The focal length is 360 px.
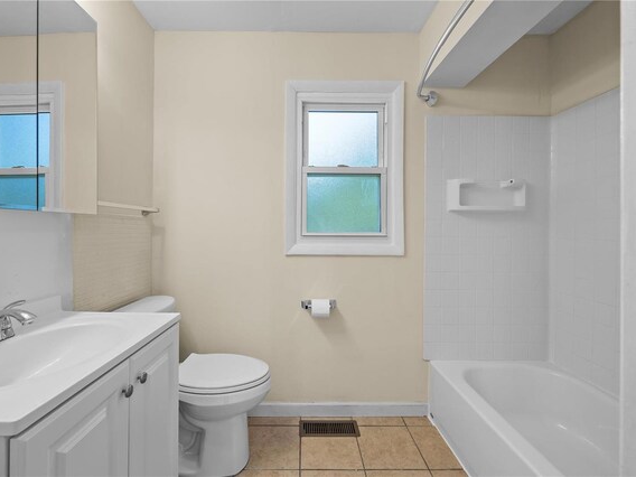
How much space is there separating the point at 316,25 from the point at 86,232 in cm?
168

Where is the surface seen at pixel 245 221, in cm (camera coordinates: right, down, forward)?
(-44, -11, 218)

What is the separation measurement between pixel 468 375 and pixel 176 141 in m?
2.20

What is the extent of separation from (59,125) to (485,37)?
5.86 ft

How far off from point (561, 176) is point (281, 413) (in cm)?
218

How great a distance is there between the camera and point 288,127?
218 cm

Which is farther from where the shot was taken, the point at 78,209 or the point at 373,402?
the point at 373,402

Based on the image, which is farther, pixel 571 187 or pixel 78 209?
pixel 571 187

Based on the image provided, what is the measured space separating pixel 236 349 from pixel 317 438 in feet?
2.22

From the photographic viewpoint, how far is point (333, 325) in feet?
7.26

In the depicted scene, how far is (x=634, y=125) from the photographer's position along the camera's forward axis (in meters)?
0.34

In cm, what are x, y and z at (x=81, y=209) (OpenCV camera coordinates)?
(-96, -12, 144)

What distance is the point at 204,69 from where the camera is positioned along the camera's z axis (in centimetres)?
216

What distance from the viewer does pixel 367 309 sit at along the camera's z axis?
7.29 ft

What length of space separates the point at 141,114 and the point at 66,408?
1.70 metres

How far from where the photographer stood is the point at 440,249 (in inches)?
87.2

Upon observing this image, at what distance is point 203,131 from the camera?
216cm

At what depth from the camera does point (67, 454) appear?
769 millimetres

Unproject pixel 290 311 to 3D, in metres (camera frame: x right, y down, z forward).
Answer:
(-0.17, 0.45, 2.20)

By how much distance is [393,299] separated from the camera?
2229 mm
